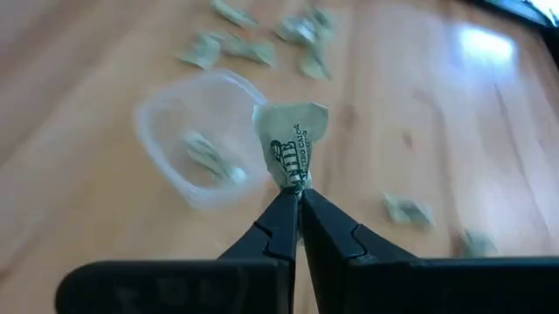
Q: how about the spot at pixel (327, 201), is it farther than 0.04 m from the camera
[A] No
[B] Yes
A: B
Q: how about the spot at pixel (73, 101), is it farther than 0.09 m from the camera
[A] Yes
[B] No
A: A
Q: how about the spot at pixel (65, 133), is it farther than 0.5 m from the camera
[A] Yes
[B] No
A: B
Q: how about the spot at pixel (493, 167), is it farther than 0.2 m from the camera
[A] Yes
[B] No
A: A
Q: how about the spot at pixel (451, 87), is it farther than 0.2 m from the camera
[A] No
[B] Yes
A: B
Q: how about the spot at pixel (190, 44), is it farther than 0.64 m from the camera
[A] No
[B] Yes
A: A
